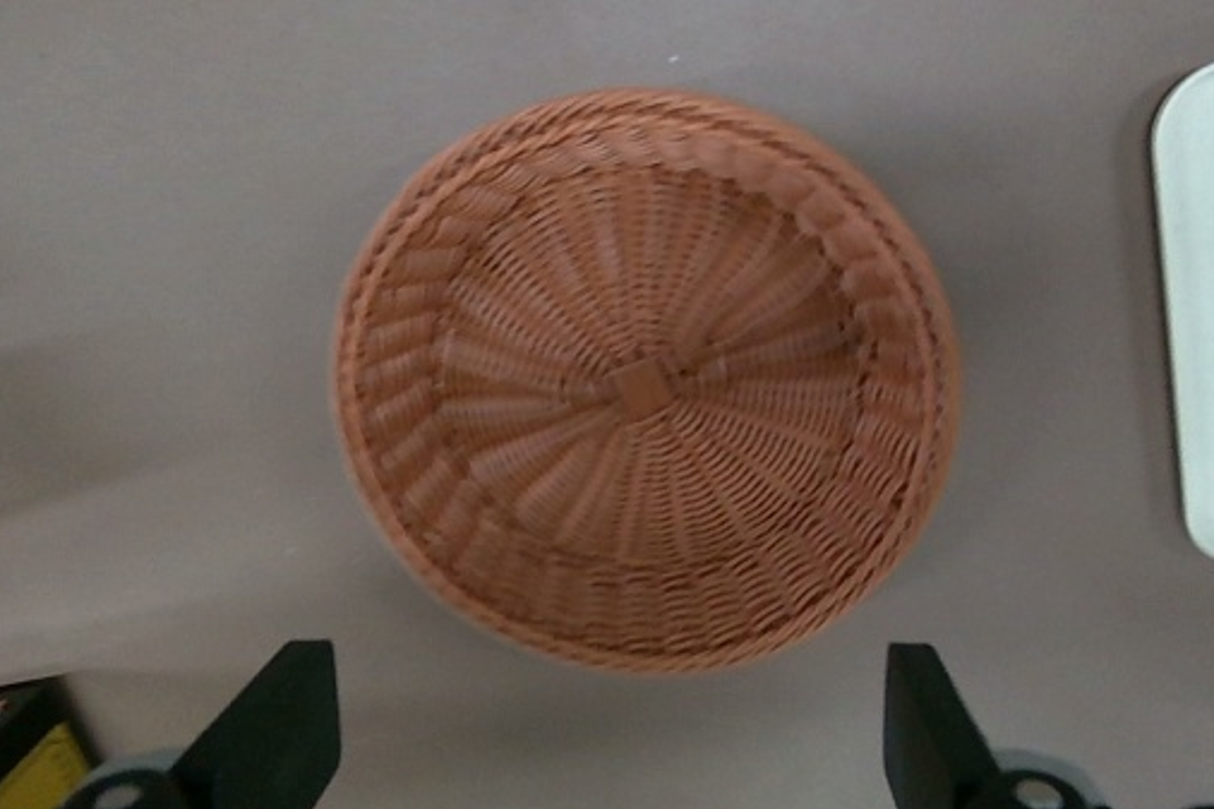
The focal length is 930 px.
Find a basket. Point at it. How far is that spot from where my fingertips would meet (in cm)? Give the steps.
Where the fingertips would meet: pixel (618, 656), depth ≈ 16.3 cm
Basket: pixel (646, 356), depth ≈ 47.2 cm
Ahead = object depth − fingertip depth = 47.2 − 16.3 = 30.9 cm
Right of the fingertips ≈ -0.9 cm
Down from the fingertips ≈ -5.3 cm
Total distance = √(ahead² + right² + down²) = √(30.9² + (-0.9)² + (-5.3)²) = 31.4 cm
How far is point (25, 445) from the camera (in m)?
0.51
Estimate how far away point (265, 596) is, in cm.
54.0
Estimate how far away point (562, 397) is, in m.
0.48
